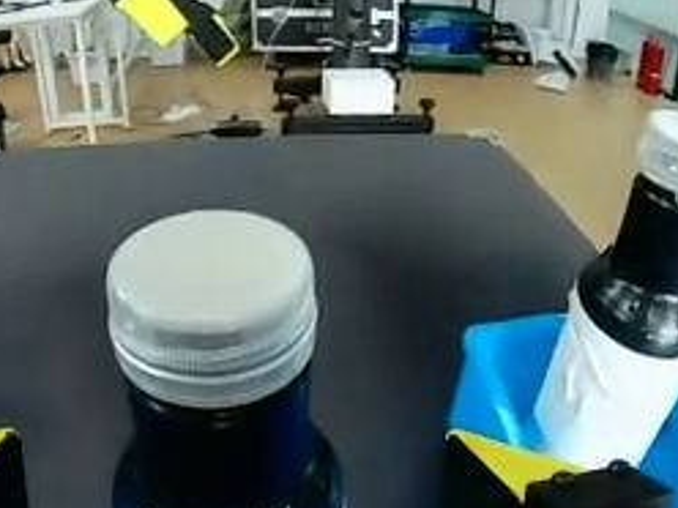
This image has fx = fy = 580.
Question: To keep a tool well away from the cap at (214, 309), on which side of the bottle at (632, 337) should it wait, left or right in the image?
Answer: Right

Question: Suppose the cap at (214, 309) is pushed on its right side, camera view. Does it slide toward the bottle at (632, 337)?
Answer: No

